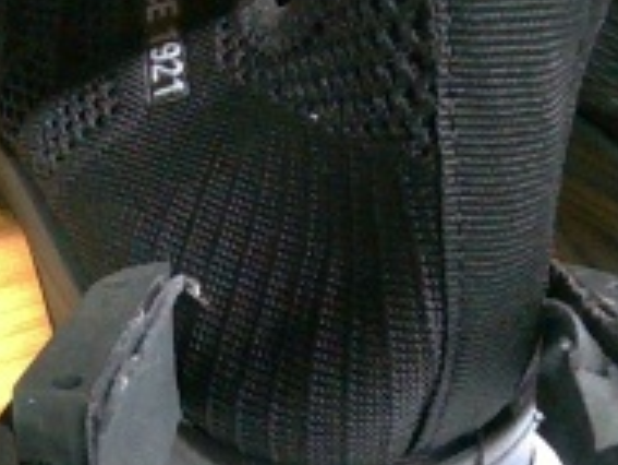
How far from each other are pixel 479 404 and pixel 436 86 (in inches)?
1.66

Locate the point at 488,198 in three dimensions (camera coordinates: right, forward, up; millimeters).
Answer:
(22, 90, 4)

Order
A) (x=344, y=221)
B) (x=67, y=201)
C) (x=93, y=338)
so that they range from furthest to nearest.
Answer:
1. (x=67, y=201)
2. (x=344, y=221)
3. (x=93, y=338)

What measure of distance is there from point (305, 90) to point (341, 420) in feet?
0.155

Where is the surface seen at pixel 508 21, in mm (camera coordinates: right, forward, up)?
(22, 81, 23)

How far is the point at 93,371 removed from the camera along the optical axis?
7.1cm

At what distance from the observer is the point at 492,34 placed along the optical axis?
8.2 centimetres

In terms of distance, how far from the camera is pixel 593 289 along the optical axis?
9.2cm

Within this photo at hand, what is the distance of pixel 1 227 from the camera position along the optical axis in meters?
0.187

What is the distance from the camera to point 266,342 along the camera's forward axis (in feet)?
0.328

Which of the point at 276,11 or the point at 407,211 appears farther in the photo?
the point at 276,11

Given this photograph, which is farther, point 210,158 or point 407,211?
point 210,158

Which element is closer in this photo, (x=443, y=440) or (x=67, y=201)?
(x=443, y=440)

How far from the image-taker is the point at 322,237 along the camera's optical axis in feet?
0.327

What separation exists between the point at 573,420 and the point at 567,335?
0.011 m

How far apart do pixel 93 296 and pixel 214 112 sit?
0.043 meters

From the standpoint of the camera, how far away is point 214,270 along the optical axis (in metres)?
0.095

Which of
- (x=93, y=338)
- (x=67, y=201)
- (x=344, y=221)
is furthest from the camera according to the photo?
(x=67, y=201)

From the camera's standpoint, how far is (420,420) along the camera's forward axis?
0.098m

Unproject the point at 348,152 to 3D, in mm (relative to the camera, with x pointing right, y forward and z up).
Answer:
(5, 98, 11)

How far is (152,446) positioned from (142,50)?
0.079 meters

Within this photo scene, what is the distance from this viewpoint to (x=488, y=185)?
0.089m

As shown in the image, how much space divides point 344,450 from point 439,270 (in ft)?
0.095
